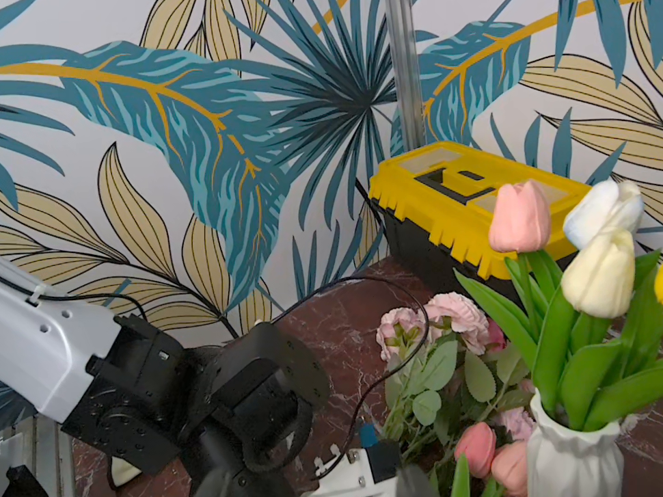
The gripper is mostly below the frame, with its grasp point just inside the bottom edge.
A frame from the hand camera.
- axial distance tip to the white vase at <575, 463>: 147 millimetres
- fingertip distance (the coral-pink fabric tulip at <521, 221>): 225 millimetres
- the white vase at <575, 463> sideways distance from gripper: 173 millimetres to the right
